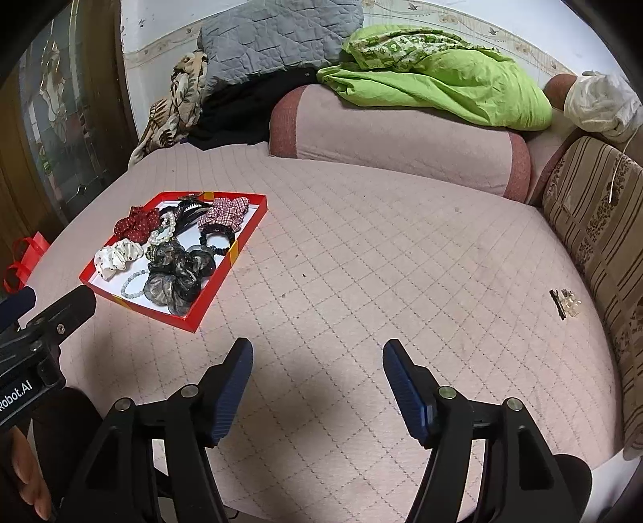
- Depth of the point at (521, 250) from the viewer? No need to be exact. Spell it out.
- three hundred sixty-nine millimetres
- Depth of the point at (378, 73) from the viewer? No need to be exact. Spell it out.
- four hundred eighty-three millimetres
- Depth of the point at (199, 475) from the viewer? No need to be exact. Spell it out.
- forty-one millimetres
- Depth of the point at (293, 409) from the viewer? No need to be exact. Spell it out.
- two hundred six millimetres
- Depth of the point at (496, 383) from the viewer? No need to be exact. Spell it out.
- two hundred eleven millimetres
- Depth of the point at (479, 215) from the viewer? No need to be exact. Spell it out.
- four hundred forty-two millimetres
